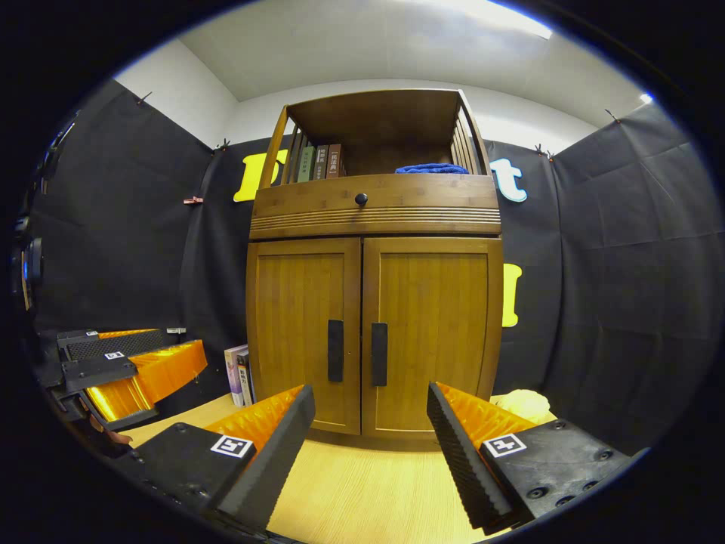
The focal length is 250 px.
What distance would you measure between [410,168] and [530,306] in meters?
0.920

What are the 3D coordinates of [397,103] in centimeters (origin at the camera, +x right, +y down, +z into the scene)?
(11.1, -64.4, 61.9)

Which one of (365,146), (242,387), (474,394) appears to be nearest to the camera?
(474,394)

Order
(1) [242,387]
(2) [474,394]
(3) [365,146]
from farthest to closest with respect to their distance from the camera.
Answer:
1. (3) [365,146]
2. (1) [242,387]
3. (2) [474,394]

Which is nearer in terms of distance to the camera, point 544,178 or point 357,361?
point 357,361

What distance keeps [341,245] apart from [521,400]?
0.732m

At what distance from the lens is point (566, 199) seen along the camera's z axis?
0.881 m

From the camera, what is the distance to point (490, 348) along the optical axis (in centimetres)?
40.5

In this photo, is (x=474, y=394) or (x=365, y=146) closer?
(x=474, y=394)

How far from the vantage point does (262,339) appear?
0.502 m

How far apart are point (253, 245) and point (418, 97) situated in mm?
719

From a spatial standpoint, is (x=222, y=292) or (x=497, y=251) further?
(x=222, y=292)

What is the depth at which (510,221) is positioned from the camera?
979 millimetres

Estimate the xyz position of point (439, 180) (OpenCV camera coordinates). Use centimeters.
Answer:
(16.2, -22.4, 46.5)

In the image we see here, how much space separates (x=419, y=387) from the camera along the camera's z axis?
0.432 m

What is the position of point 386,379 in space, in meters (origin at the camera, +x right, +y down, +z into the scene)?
(0.045, 0.235, 0.422)

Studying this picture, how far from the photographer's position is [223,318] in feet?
3.096

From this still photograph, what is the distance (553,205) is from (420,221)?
41.65 inches

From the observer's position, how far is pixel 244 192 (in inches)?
39.20

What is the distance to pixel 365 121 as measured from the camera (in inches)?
28.71

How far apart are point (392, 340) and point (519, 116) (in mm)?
1827

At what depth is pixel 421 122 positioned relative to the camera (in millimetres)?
707

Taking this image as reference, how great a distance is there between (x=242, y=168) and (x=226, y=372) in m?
1.141
